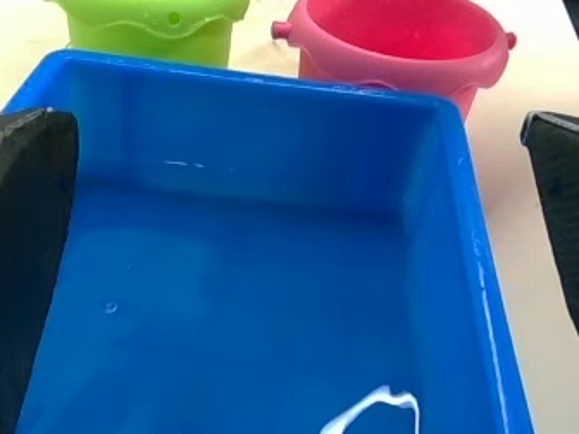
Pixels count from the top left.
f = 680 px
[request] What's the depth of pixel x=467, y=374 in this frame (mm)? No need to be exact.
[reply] It's about 212 mm away.
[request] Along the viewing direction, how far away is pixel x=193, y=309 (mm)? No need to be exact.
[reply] Approximately 282 mm.
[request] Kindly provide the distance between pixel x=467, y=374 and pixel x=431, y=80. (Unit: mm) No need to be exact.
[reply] Approximately 150 mm.
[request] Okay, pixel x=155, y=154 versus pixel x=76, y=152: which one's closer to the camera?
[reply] Pixel x=76, y=152 sits closer.
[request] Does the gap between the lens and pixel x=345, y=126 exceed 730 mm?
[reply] no
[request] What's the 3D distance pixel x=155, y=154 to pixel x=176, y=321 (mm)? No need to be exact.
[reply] Around 92 mm, point to point.
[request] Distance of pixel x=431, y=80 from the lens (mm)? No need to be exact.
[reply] Its depth is about 313 mm.
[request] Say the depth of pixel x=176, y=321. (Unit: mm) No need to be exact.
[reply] 276 mm from the camera.
